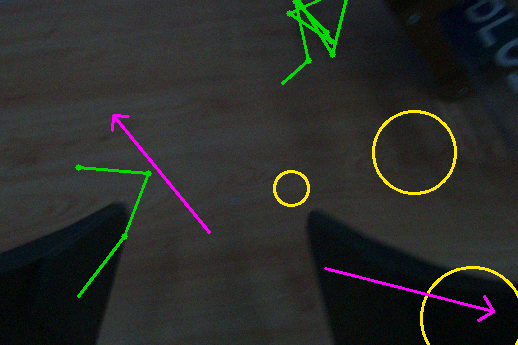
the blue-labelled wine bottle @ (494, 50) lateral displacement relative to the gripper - Right 18.6 cm
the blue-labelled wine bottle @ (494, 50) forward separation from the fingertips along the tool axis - 12.1 cm
